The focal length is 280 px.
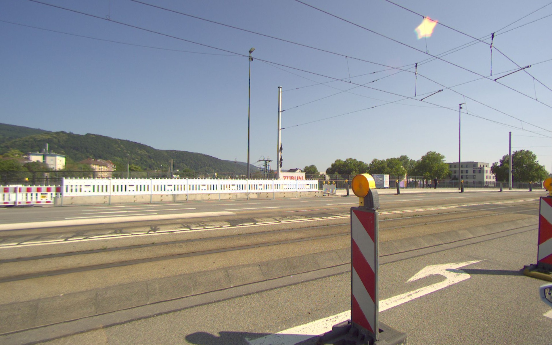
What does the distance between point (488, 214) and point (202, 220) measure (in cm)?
938

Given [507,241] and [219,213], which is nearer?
[507,241]

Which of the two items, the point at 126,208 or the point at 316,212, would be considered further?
the point at 126,208

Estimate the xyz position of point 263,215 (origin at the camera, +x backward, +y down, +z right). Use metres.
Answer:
(-8.88, 1.23, -0.46)

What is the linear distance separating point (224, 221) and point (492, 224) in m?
7.53

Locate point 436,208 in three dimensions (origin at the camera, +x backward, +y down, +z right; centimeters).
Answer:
(-1113, 128, 622)

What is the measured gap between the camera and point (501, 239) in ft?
22.0

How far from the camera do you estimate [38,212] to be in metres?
11.2

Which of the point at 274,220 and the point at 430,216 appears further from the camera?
the point at 430,216

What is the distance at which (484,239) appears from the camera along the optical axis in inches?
261

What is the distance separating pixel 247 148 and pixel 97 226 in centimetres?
1814

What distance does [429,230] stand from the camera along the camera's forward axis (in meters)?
6.78

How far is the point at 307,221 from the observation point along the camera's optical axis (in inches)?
311

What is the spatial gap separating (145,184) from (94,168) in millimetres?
8976

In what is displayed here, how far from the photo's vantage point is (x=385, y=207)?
11.3 meters

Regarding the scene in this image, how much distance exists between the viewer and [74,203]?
1498 centimetres

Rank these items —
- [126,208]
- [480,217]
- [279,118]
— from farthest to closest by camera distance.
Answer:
[279,118]
[126,208]
[480,217]

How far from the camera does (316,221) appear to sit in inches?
306

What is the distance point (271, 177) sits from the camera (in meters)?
21.9

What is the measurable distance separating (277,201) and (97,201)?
10065 millimetres

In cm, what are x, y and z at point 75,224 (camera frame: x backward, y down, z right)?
(-721, 123, -516)

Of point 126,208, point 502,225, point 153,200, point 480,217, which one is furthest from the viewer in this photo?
point 153,200

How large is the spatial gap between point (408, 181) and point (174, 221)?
42.3 meters
